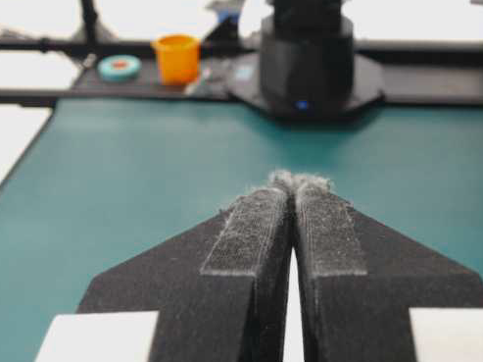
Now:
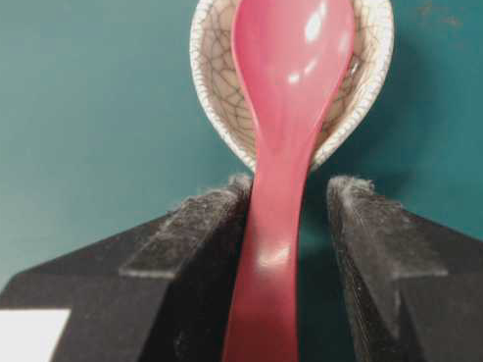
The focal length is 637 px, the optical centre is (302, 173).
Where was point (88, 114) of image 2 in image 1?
out of view
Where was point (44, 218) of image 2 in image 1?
out of view
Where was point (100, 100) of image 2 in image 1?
out of view
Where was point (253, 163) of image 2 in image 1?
out of view
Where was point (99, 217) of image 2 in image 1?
out of view
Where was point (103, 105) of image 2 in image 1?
out of view
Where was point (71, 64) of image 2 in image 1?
out of view
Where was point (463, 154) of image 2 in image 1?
out of view
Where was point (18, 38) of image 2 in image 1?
out of view
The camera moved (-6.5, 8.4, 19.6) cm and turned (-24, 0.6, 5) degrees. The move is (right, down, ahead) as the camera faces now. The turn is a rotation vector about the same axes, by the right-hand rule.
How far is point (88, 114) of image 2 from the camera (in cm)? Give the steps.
Same point in image 1: out of view, so can't triangulate
Estimated depth ≈ 21.9 cm
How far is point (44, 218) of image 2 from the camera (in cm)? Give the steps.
Same point in image 1: out of view, so can't triangulate
Estimated depth ≈ 19.8 cm
